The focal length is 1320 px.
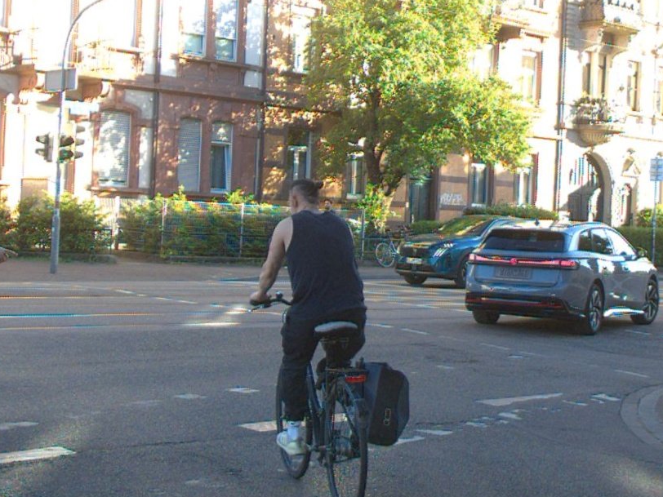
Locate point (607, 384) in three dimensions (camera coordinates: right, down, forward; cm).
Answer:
(289, 136, 1373)

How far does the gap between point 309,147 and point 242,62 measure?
3.97 meters

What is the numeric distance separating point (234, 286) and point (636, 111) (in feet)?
104

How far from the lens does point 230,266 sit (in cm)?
3324

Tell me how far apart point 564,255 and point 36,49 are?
67.6ft

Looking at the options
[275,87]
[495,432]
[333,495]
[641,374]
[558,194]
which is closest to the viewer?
[333,495]

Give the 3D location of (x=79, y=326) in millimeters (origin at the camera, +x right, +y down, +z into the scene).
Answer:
(-2992, 884, 15751)

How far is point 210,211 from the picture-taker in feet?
110

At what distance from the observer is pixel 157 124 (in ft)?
123

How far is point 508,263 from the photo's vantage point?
18243mm

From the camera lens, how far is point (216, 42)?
3873 cm

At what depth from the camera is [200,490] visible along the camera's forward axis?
7396 millimetres

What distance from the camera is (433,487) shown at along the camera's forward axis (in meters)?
7.79

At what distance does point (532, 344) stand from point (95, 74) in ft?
68.2

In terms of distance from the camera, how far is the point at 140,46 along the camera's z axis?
122 feet

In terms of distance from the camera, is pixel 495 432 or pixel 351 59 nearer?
pixel 495 432

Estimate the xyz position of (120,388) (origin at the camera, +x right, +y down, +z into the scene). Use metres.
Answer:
(-1.74, 1.10, 10.93)

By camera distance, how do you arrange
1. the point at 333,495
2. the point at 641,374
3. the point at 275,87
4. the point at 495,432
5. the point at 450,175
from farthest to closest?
the point at 450,175 → the point at 275,87 → the point at 641,374 → the point at 495,432 → the point at 333,495

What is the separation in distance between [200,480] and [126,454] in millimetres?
810

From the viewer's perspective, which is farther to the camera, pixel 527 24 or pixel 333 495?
pixel 527 24

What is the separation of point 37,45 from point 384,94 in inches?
373

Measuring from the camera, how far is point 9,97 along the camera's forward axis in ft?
113
